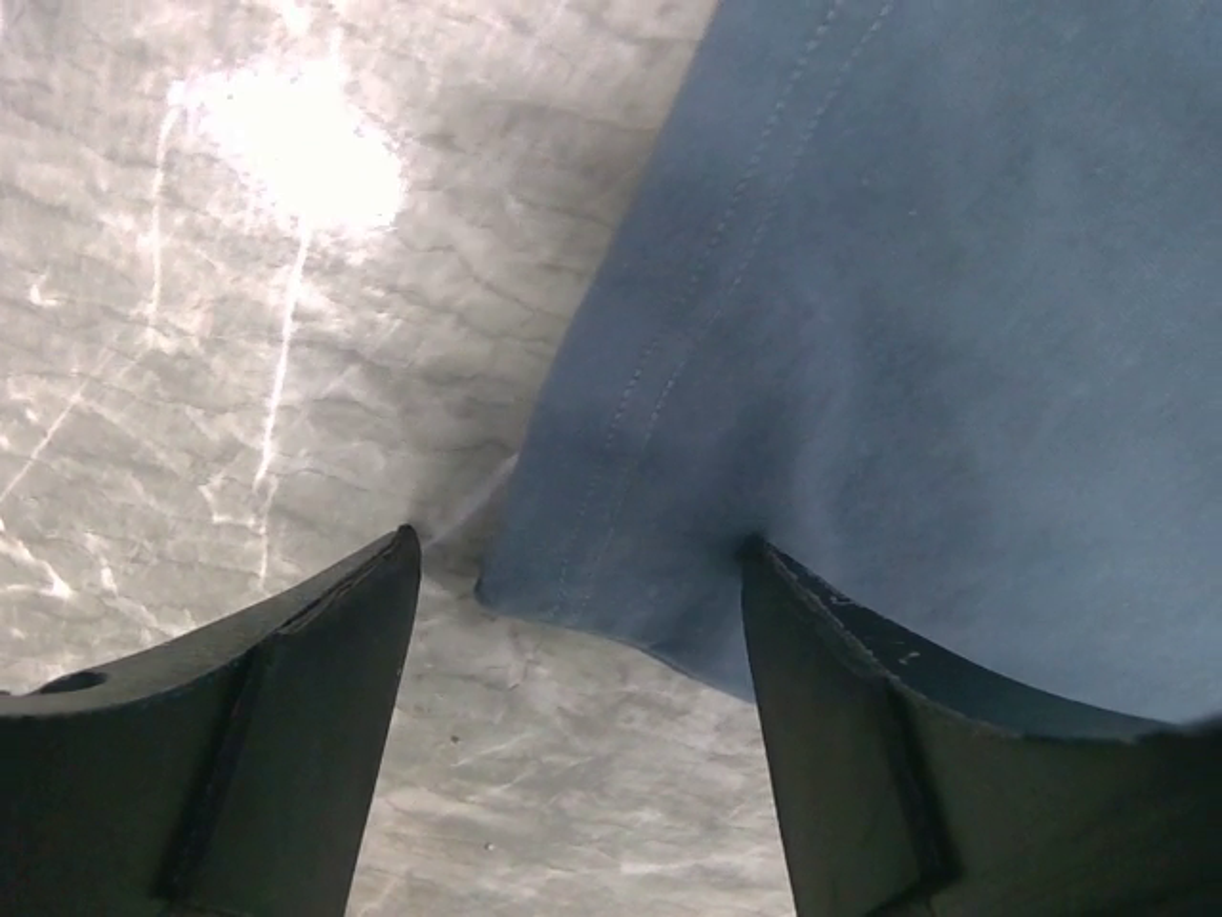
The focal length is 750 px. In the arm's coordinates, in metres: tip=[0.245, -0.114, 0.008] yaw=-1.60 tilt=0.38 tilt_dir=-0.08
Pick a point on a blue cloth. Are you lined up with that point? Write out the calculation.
Blue cloth: at (898, 333)
Where the gripper would land: (579, 544)
Offset right in the image ≈ 0.056 m
Offset up in the image ≈ 0.046 m
Image right, in the arm's axes = (cos(yaw), sin(yaw)) = (cos(-1.60), sin(-1.60)) = (-0.029, -1.000)
Image up, in the arm's axes = (-sin(yaw), cos(yaw)) = (1.000, -0.029)
Move = offset right × image right + offset up × image up = 0.056 × (-0.029, -1.000) + 0.046 × (1.000, -0.029) = (0.044, -0.057) m
New position = tip + move = (0.245, -0.114) + (0.044, -0.057) = (0.289, -0.171) m
Length of the move = √(0.044² + (-0.057)²) = 0.072 m
Lined up (within 0.02 m)? 0.072 ≥ 0.02, so no
